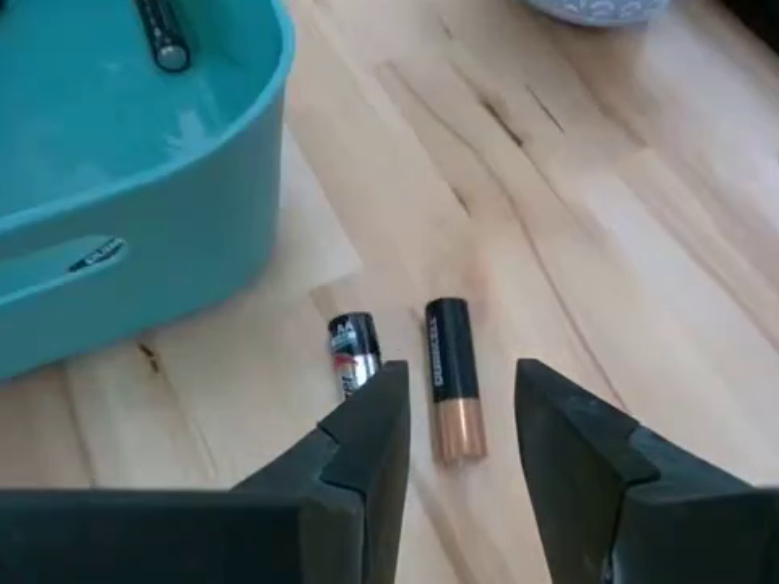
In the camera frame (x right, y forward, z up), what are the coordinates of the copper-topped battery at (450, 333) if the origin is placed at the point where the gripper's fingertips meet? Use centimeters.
(0.2, 5.1, 0.7)
